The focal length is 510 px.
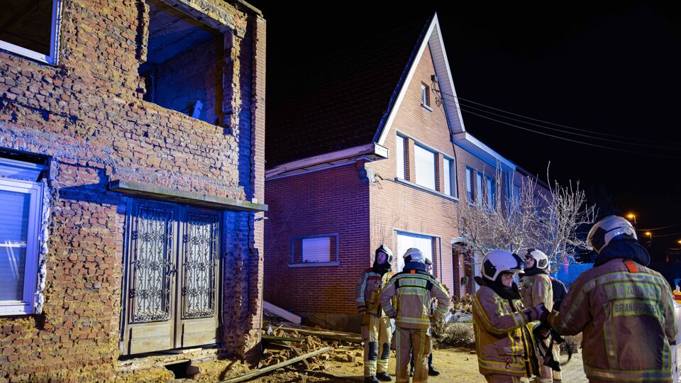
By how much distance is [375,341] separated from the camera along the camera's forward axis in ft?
28.2

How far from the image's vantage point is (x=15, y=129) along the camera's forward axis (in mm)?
6848

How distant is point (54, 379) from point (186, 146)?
4145 mm

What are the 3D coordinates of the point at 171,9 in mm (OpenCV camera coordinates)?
(-3111, -3346, 9406)

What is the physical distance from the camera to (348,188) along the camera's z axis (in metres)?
14.3

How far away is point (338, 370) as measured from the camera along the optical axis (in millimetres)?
9344

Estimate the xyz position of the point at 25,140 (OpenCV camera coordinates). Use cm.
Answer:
(-427, -69, 693)

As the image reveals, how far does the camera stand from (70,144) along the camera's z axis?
7426mm

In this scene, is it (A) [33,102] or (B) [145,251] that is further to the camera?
(B) [145,251]

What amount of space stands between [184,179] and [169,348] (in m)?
2.84

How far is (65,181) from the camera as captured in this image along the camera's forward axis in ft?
24.0

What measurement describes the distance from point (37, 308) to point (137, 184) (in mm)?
2152

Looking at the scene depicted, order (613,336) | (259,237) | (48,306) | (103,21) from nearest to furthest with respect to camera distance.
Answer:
(613,336)
(48,306)
(103,21)
(259,237)

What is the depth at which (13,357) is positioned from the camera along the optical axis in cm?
647

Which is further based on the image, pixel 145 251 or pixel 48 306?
pixel 145 251

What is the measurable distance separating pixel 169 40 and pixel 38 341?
677 centimetres

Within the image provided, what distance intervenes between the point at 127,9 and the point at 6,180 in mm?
3449

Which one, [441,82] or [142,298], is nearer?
[142,298]

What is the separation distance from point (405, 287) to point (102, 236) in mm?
4532

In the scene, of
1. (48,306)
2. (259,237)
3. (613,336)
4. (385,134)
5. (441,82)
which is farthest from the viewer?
(441,82)

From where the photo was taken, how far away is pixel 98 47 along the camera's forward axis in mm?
7977

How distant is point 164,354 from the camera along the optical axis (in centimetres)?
837

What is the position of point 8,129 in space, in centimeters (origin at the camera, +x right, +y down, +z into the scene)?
(-441, -82, 679)
